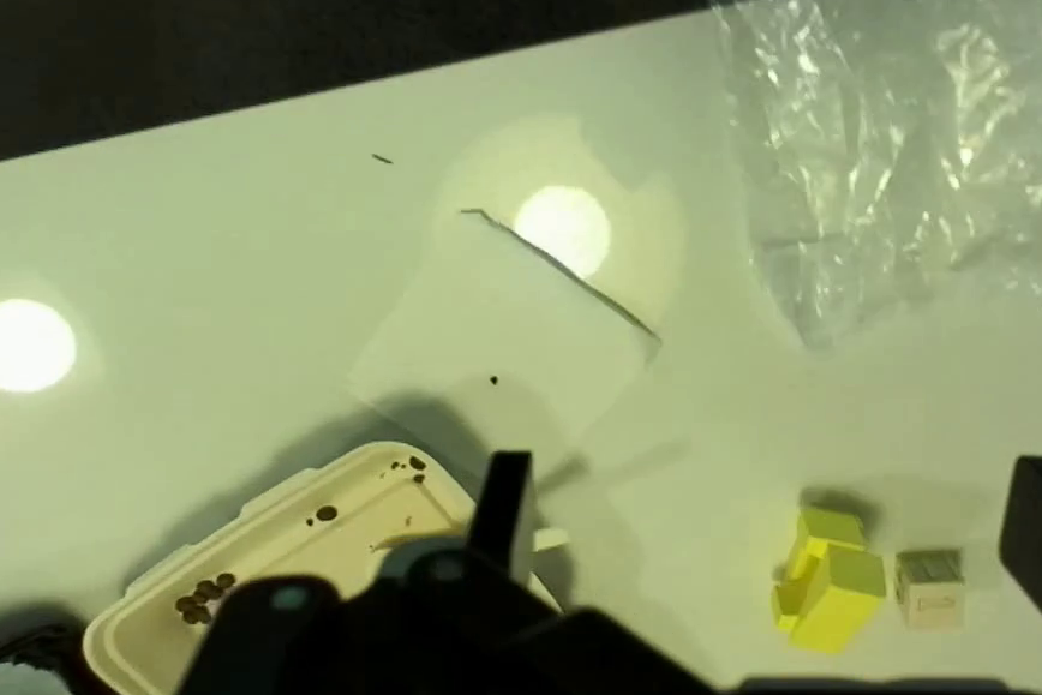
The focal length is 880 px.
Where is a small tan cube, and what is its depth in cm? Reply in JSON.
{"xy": [933, 591], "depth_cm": 47.0}
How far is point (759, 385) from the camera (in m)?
0.46
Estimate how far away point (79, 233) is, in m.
0.45
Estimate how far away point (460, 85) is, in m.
0.41
